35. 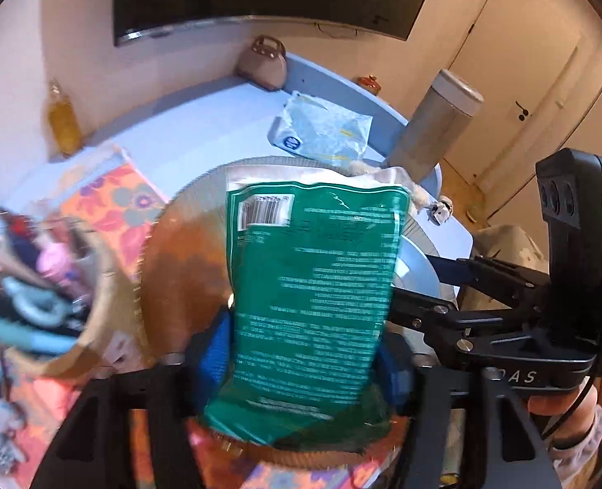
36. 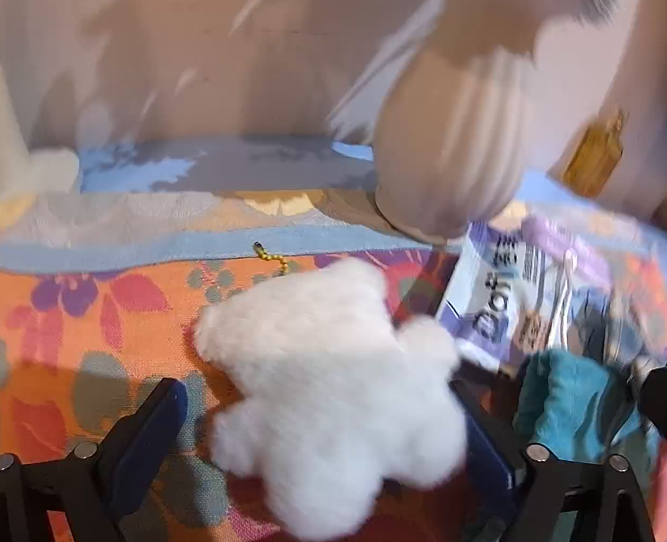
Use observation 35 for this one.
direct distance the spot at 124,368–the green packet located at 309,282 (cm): 15
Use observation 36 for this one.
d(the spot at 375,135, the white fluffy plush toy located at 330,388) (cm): 14
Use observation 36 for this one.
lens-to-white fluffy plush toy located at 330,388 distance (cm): 8
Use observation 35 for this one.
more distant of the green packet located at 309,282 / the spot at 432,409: green packet located at 309,282
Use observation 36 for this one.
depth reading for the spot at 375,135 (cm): 17
